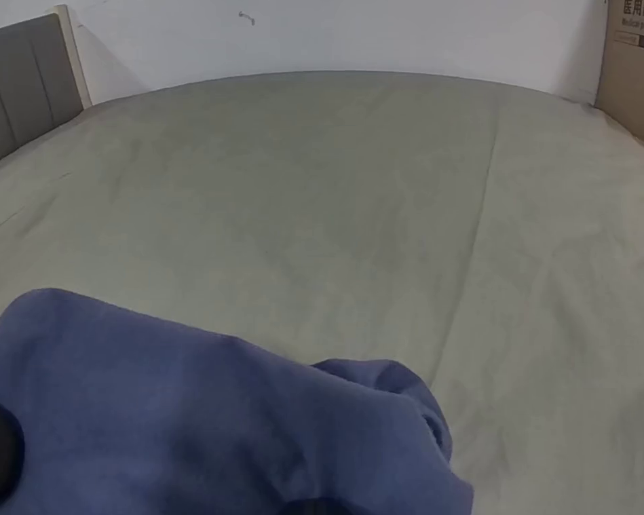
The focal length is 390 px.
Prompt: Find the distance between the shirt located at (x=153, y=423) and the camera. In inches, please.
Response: 4.0

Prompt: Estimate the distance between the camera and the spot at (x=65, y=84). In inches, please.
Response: 38.9

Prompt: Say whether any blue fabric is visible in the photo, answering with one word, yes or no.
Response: Yes

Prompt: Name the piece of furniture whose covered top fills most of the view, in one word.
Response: Bed

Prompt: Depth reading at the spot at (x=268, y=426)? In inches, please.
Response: 4.1

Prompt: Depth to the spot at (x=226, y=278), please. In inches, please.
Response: 8.7

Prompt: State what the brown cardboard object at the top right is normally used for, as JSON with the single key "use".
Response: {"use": "storing or shipping items"}

